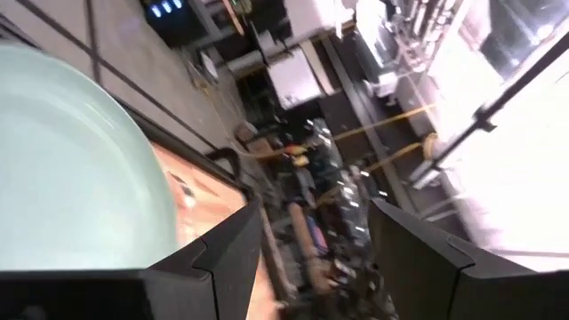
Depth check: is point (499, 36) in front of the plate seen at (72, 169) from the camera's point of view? No
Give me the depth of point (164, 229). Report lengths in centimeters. Approximately 34.4 centimeters
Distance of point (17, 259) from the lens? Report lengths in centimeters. Approximately 19.8 centimeters
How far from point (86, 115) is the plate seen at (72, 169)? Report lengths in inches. Approximately 2.8 inches
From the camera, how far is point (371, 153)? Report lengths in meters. Approximately 4.767 meters
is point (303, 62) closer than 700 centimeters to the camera Yes
